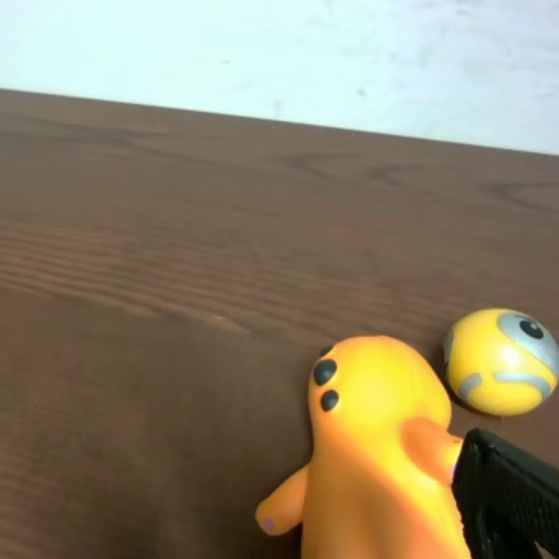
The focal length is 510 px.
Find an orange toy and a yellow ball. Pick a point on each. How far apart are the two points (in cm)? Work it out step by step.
Orange toy: pixel (368, 497), depth ≈ 18.8 cm
Yellow ball: pixel (503, 357), depth ≈ 25.3 cm
Gap in the image plane ≈ 9.9 cm
Depth gap = 25.3 − 18.8 = 6.5 cm
Straight-line distance = √(gap in the image plane² + depth gap²) = √(9.9² + 6.5²) = 11.8 cm
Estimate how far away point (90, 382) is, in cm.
29.4
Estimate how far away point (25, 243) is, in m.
0.395
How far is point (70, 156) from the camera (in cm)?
51.2
